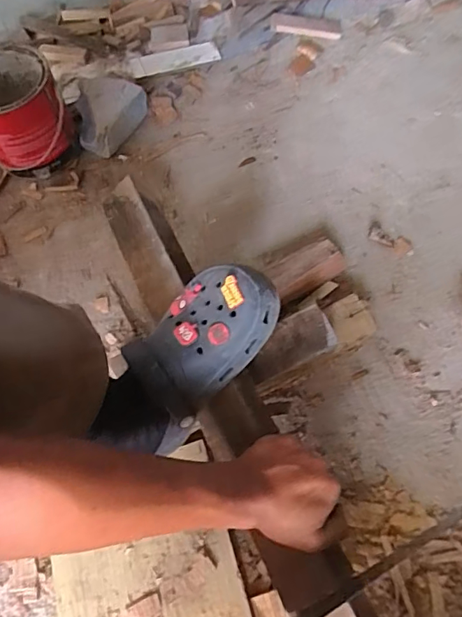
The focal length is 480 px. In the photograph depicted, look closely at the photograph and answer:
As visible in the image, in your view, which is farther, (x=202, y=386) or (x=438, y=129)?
(x=438, y=129)

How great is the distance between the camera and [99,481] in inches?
13.11

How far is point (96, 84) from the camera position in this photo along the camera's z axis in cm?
84.0

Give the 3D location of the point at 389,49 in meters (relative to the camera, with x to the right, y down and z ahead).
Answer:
(0.328, -0.536, 0.952)

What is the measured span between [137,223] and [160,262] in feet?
0.23

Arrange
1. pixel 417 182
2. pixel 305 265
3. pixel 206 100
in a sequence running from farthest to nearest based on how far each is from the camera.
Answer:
pixel 206 100, pixel 417 182, pixel 305 265

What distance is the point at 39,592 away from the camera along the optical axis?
570 millimetres

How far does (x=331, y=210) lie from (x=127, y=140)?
389mm

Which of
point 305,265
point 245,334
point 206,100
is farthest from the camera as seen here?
point 206,100

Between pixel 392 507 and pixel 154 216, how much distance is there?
0.47 metres

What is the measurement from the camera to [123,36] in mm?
948

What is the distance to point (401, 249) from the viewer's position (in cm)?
75.6

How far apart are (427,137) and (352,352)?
44.5 cm

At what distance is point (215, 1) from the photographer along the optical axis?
1.01 metres

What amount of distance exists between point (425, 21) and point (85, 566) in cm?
116.5

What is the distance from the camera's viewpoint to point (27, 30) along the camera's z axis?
3.082 feet

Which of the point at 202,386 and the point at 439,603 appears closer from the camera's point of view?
the point at 202,386

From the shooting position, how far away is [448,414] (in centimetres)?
64.6

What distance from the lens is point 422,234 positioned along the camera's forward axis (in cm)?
77.2

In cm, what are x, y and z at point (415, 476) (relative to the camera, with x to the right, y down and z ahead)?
(22.9, 20.7, 61.6)

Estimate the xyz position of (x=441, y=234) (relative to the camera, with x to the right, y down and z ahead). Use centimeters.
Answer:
(34.3, -12.2, 77.6)

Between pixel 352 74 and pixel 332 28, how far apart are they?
0.519 ft

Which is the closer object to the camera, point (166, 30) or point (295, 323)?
point (295, 323)
